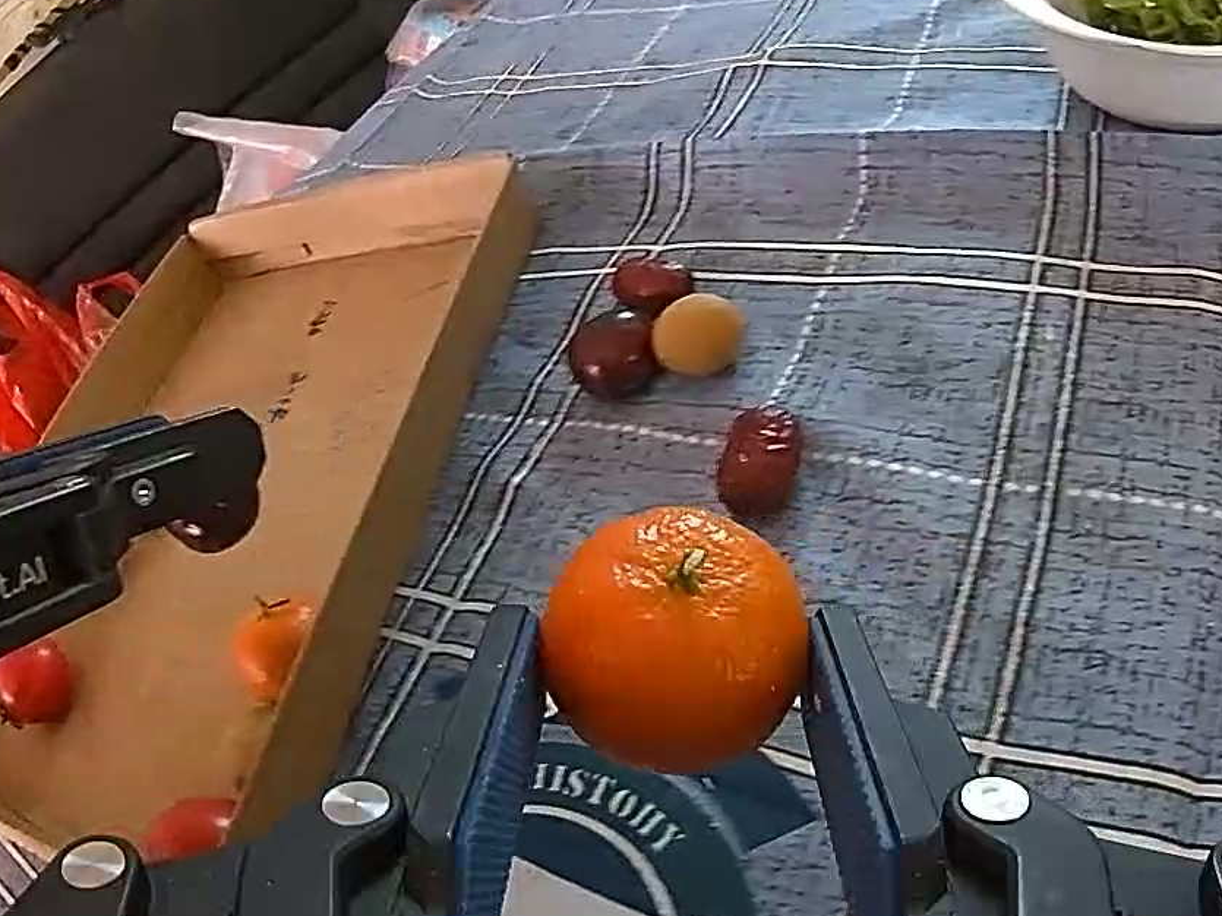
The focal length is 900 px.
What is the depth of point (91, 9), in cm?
103.5
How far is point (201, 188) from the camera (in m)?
1.057
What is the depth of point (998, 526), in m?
0.212
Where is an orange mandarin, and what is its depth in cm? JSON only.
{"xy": [676, 634], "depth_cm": 10.4}
